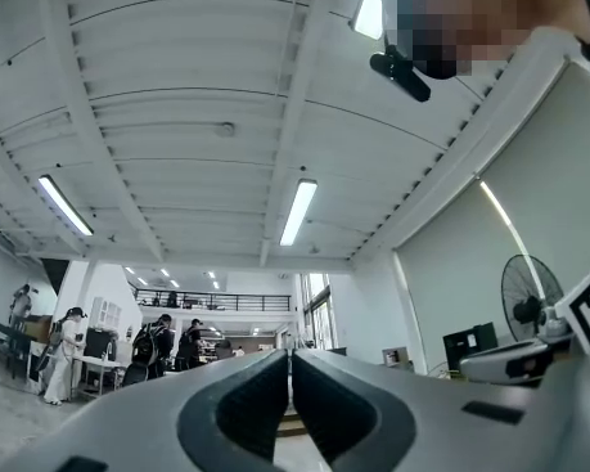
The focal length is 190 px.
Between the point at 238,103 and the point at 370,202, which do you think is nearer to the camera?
the point at 238,103

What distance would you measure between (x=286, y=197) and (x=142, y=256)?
295.7 cm

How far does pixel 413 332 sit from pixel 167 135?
3.900m

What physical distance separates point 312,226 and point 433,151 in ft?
6.415

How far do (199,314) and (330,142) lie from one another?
239.17 inches

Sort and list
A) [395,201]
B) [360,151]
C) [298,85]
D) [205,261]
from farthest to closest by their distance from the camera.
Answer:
1. [205,261]
2. [395,201]
3. [360,151]
4. [298,85]

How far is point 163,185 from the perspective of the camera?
205.2cm

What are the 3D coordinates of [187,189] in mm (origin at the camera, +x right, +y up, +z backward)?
(-1319, 589, -2162)

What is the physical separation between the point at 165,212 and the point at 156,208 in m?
0.139

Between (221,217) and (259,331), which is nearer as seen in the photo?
(221,217)

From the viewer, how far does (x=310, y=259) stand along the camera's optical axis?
3902 mm

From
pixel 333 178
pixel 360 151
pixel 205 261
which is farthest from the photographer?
pixel 205 261

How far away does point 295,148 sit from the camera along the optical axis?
1897 mm

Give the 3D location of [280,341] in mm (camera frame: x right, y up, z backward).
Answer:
(-478, -3686, -6140)

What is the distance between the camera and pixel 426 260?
2532 mm

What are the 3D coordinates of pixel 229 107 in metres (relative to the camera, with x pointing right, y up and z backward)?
(-0.555, 1.129, -1.475)

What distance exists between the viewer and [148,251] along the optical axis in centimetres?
311.1

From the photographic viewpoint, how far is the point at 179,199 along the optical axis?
2.284 m

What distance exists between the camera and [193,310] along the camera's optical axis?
18.034ft

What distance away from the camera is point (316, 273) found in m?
3.871

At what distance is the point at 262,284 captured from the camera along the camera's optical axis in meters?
6.211

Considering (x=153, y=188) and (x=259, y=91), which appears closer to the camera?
(x=259, y=91)

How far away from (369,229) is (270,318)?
4.264 metres
